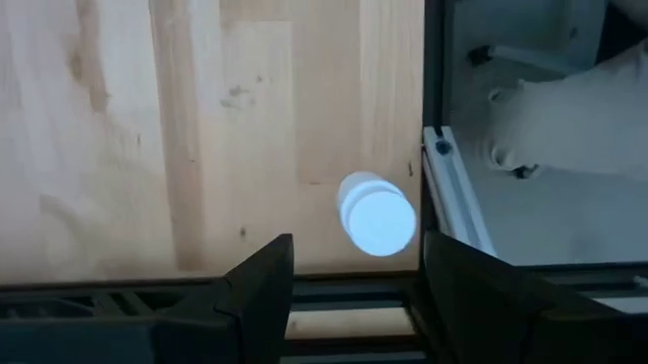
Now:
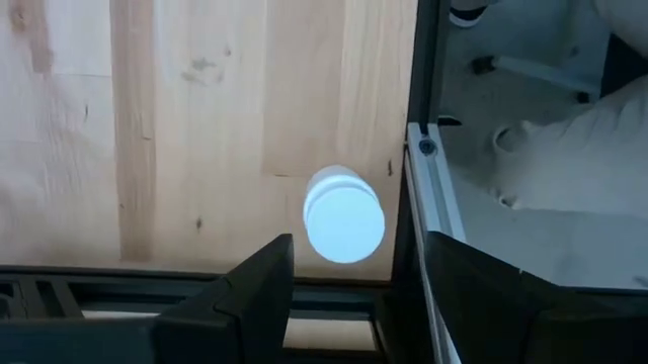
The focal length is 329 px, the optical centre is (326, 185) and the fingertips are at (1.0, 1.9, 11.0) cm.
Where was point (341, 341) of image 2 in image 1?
[380, 327]
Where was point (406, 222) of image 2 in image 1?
[429, 217]
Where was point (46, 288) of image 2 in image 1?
[118, 299]
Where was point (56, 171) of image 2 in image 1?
[115, 196]
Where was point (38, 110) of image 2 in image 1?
[98, 145]
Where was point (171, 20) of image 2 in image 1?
[208, 56]
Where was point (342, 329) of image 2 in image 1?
[380, 316]
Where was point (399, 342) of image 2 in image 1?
[432, 325]
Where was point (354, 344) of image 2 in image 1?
[392, 329]
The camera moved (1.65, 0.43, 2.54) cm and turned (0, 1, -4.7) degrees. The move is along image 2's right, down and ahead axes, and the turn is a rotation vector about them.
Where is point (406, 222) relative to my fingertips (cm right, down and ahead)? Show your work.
Match in image 1: (429, 217)
Lens distortion: small
With the camera's turn undone = (429, 217) rotated by (0, -1, 4.7) degrees = (420, 225)
Parallax in x = 420 − 406 = 14 px
Pixels from centre = 420 − 326 = 94 px
Depth = (focal length × move right − pixels from centre × move ahead) ÷ parallax = (329 × 1.65 − 94 × 2.54) ÷ 14 = (542.85 − 238.76) ÷ 14 = 304.09 ÷ 14 = 21.7 cm
Right of the camera = (x − centre x) × depth ÷ focal length = (406 − 326) × 21.7 ÷ 329 = 5.3 cm
Down from the camera = (y − centre y) × depth ÷ focal length = (222 − 185) × 21.7 ÷ 329 = 2.4 cm
From the fingertips = (right, down, depth) − fingertips = (5.3, 2.4, 21.7) − (1.0, 1.9, 11.0) = (4.3, 0.5, 10.7) cm
Between the fingers? no
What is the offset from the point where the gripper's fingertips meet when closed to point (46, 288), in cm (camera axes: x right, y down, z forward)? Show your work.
Match in image 1: (118, 299)
Lens distortion: small
With the camera's turn undone = (118, 299) rotated by (0, -1, 4.7) degrees = (101, 282)
Parallax in x = 101 − 46 = 55 px
Pixels from centre = 101 − 326 = -225 px
Depth = (focal length × move right − pixels from centre × move ahead) ÷ parallax = (329 × 1.65 − (-225) × 2.54) ÷ 55 = (542.85 − (-571.5)) ÷ 55 = 1114.35 ÷ 55 = 20.3 cm
Right of the camera ≈ -17.6 cm
Down from the camera ≈ 6.5 cm
From the fingertips = (right, down, depth) − fingertips = (-17.6, 6.5, 20.3) − (1.0, 1.9, 11.0) = (-18.6, 4.6, 9.3) cm
Between the fingers? no
